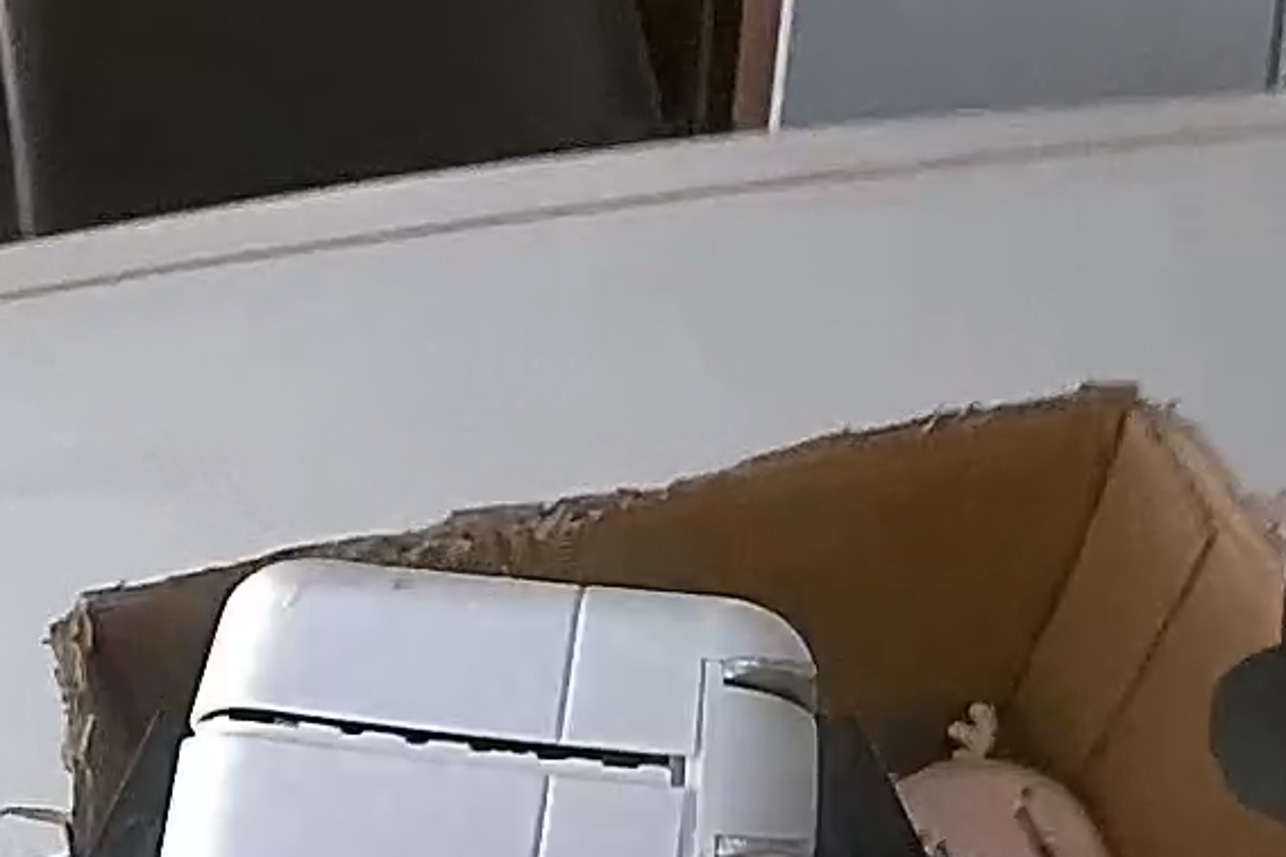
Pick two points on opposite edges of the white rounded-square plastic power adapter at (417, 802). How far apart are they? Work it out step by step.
True size: about 4.3 cm
Opposite edges: (175, 779), (814, 841)
Size in the image = sqrt((814 - 175)^2 + (841 - 779)^2) = 642 px
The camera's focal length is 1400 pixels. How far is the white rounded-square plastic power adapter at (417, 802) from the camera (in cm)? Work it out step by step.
Distance = focal length * true size / size in the image = 1400 * 4.3 / 642 = 9.4 cm
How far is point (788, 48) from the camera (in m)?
1.105
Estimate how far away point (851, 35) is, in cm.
110.2
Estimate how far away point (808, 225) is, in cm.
56.6
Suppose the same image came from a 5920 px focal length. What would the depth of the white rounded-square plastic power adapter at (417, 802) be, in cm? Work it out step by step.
Distance = focal length * true size / size in the image = 5920 * 4.3 / 642 = 39.7 cm
